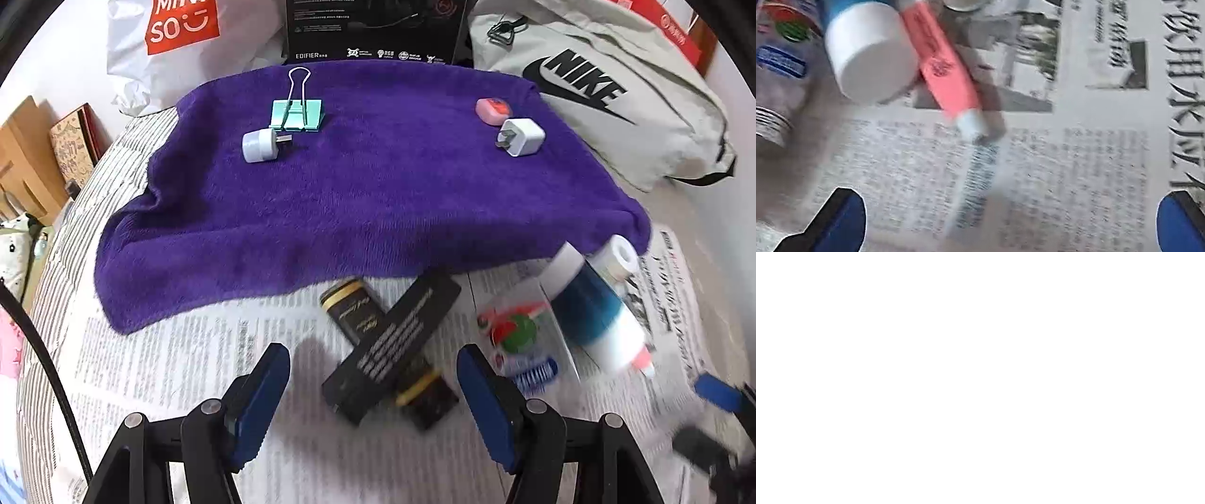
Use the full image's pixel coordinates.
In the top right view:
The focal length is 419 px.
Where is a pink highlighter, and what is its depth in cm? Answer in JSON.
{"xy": [942, 62], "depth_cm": 16.7}
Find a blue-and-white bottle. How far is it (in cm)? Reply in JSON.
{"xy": [861, 29], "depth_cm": 15.6}
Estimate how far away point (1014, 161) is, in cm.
14.9
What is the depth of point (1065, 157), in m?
0.145
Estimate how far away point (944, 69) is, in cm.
16.5
